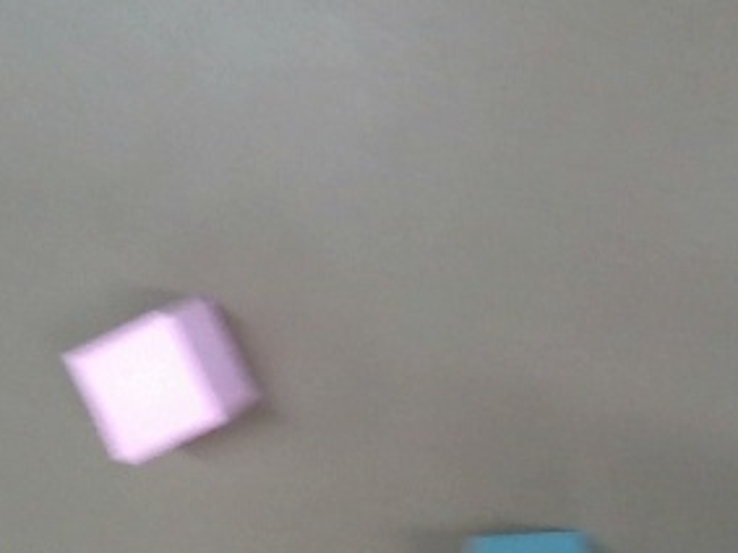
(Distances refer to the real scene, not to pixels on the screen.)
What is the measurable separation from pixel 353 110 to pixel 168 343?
0.158 m

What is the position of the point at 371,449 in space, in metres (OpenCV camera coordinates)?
(0.002, 0.097, 0.572)

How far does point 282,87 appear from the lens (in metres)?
0.558

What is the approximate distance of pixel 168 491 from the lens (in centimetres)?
59.8

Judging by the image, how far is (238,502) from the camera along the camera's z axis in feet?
1.937

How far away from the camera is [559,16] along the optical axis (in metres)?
0.526

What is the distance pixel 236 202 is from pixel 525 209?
16.1 centimetres

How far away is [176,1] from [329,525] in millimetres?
307

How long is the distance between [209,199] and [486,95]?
6.49 inches

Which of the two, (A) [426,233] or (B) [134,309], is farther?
(B) [134,309]

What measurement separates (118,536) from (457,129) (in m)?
0.309

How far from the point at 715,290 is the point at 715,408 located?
63mm

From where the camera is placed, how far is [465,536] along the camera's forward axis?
22.36 inches

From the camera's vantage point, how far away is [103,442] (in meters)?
0.602

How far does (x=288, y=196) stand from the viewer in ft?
1.852

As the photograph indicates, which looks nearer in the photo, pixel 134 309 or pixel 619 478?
pixel 619 478

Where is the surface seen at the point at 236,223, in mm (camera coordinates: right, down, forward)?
(-74, -30, 572)

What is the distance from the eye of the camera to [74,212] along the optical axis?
1.931 feet

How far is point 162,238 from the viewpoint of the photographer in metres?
0.581

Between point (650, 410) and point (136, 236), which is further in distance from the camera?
point (136, 236)

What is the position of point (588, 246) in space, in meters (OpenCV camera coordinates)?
(0.118, -0.016, 0.537)
